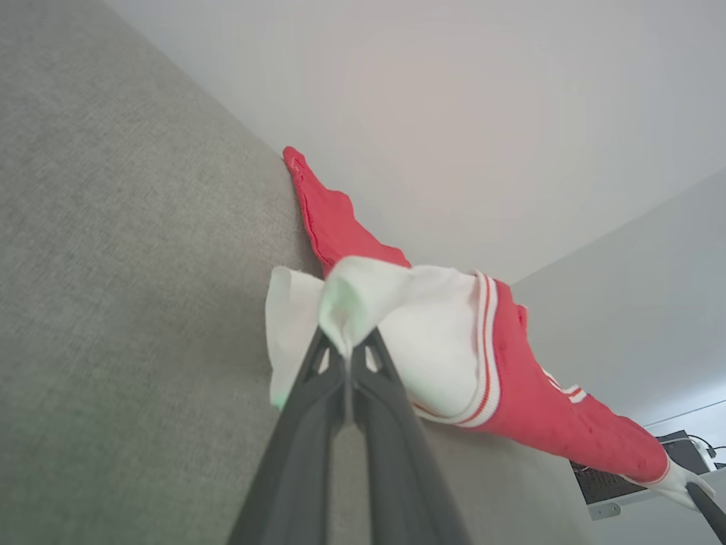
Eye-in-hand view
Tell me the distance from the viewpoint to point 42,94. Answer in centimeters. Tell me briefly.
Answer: Approximately 19.1 centimetres.
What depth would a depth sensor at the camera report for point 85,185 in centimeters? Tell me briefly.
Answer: The camera is 18.0 centimetres from point 85,185.
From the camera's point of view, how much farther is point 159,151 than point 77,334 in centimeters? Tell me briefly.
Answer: Point 159,151 sits 9.5 centimetres further back.
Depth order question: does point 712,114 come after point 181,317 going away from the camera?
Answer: yep
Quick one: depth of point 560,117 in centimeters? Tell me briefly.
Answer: I'd say 57.4 centimetres.
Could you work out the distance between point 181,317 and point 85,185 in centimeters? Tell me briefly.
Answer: My estimate is 8.2 centimetres.
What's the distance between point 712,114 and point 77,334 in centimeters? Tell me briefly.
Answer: They're about 84.8 centimetres apart.
